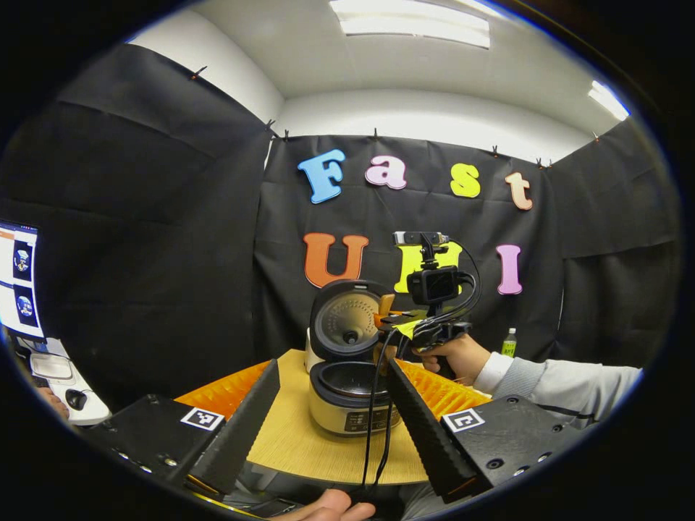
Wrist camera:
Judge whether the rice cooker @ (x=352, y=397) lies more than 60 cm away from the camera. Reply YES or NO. NO
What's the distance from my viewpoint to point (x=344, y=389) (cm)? about 41.4 cm
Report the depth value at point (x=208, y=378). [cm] about 81.1 cm
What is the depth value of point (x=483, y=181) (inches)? about 41.6 in
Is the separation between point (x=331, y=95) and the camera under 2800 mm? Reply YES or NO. YES
